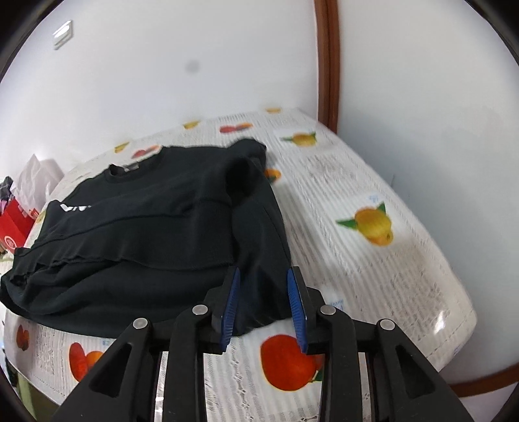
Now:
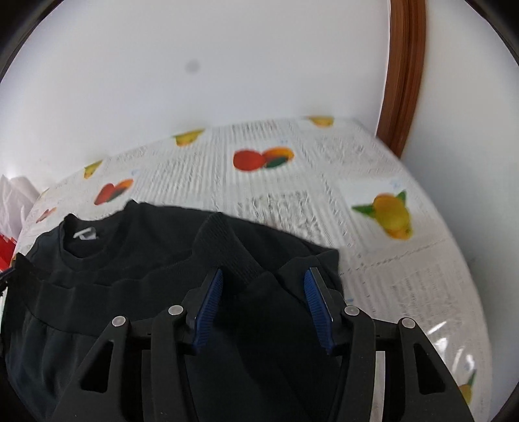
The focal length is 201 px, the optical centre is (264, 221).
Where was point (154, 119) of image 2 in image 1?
[170, 114]
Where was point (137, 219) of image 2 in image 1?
[170, 151]
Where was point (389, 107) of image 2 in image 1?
[322, 97]
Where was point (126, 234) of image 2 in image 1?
[163, 155]
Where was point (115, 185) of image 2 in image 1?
[145, 149]
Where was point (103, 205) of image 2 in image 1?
[139, 157]
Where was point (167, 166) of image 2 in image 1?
[180, 137]
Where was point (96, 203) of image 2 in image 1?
[132, 158]
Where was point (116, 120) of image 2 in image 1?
[144, 114]
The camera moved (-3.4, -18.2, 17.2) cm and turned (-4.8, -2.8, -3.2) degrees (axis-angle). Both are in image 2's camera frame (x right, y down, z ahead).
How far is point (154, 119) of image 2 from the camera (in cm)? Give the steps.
Match in image 1: (170, 114)
Lens distortion: too large to triangulate
Depth ~ 29.8 cm
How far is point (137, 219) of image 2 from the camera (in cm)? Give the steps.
Match in image 1: (170, 151)
Lens distortion: too large to triangulate
Depth ~ 17.5 cm
